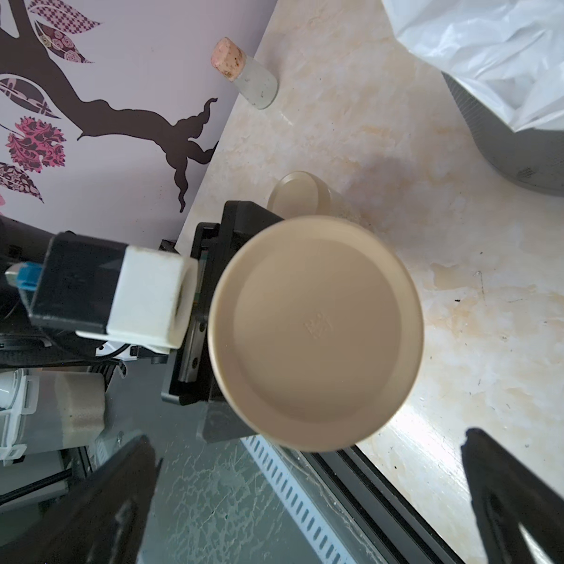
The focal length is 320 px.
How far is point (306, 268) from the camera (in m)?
0.12
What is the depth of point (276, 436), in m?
0.10
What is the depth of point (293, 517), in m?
0.42
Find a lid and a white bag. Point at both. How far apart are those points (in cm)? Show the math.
Lid: at (315, 324), depth ≈ 11.3 cm
White bag: at (528, 53), depth ≈ 13.1 cm
Difference in the image plane ≈ 13.5 cm
Depth difference = 13.1 - 11.3 = 1.8 cm
Total distance = √(difference in the image plane² + depth difference²) = √(13.5² + 1.8²) = 13.6 cm
